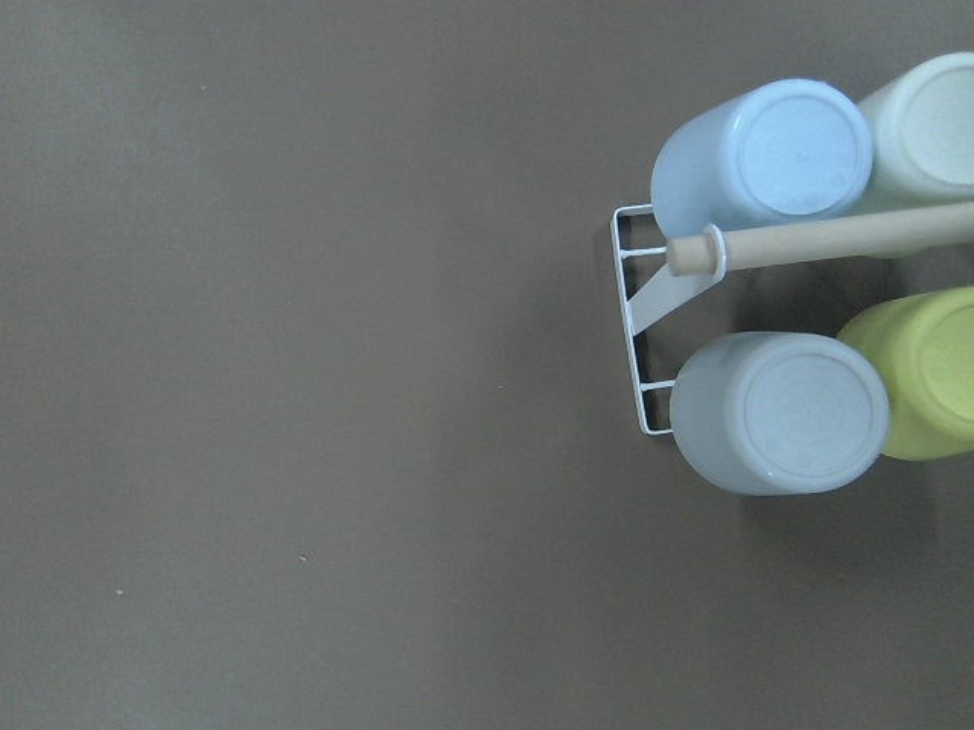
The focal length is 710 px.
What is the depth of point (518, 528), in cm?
39.9
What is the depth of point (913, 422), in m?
0.285
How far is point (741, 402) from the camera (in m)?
0.274
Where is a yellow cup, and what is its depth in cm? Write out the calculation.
Pixel: (915, 338)
Edges: (904, 298), (930, 458)
Size in the image = √((930 − 904)² + (458 − 298)²) = 162 px
Real size ≈ 6.8 cm
Distance = focal length × real size / size in the image = 710 × 6.8 / 162 = 29.8 cm
